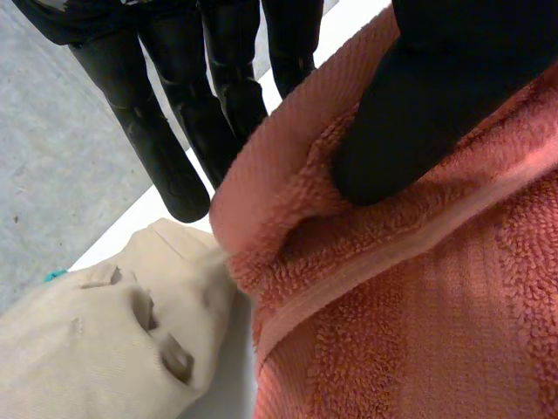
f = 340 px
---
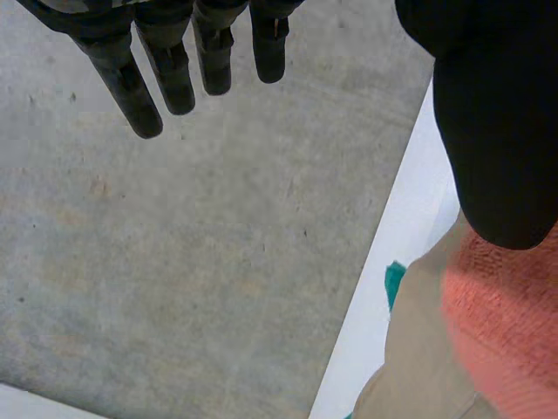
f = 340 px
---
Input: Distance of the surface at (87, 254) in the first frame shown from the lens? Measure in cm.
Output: 51.9
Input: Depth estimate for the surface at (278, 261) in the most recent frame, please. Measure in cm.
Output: 51.4
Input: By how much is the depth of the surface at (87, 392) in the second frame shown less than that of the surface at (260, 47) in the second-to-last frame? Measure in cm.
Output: 14.9
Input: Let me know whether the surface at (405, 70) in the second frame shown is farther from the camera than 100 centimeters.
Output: no
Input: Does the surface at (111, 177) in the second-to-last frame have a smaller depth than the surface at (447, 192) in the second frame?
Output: no
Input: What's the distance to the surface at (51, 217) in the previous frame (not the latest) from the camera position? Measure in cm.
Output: 50.4
